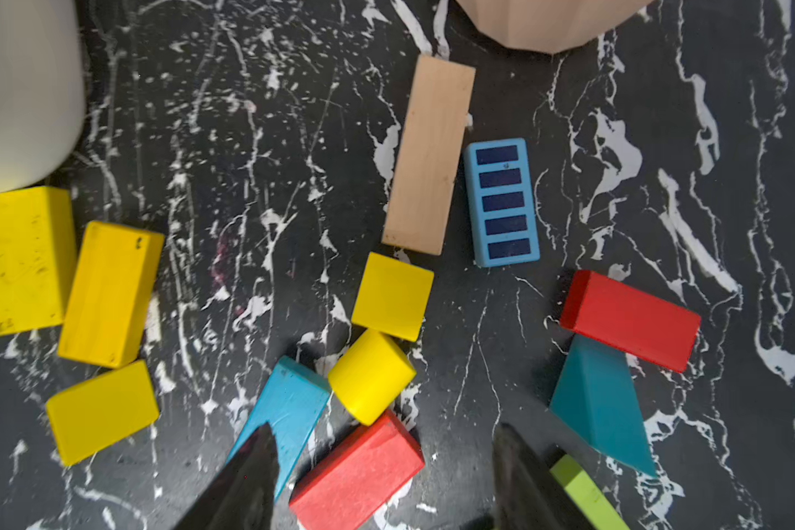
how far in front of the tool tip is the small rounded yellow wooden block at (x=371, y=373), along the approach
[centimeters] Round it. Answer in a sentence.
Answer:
Ignoring sideways offset, the small rounded yellow wooden block at (x=371, y=373) is ahead of the fingertips along the gripper's axis by 6 cm.
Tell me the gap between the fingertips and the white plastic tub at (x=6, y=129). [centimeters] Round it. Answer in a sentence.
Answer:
From the end effector fingertips to the white plastic tub at (x=6, y=129) it is 18 cm.
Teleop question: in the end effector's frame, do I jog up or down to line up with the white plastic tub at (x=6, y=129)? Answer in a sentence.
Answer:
In the gripper's own frame, pointing straight at the white plastic tub at (x=6, y=129) requires the gripper to move up.
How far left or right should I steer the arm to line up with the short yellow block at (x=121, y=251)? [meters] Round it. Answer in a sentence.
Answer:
Centering the tool tip on the short yellow block at (x=121, y=251) calls for a sideways translation of 0.12 m to the left.
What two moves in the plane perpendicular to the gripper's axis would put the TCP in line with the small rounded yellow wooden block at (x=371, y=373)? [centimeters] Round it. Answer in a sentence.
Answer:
The sideways and vertical offset from the gripper's axis to the small rounded yellow wooden block at (x=371, y=373) is 1 cm to the left and 4 cm down.
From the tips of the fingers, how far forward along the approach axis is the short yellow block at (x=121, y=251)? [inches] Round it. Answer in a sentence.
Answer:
Measured along the approach axis, the fingertips are short of the short yellow block at (x=121, y=251) by 3 in.
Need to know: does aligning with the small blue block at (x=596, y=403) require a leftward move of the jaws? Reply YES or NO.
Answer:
NO
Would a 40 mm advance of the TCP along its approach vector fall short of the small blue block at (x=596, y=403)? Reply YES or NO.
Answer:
YES
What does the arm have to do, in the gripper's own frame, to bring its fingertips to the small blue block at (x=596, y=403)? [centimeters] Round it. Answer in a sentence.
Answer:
Using the gripper's own axes, the move from the fingertips to the small blue block at (x=596, y=403) is 10 cm to the right, 5 cm down and 6 cm forward.
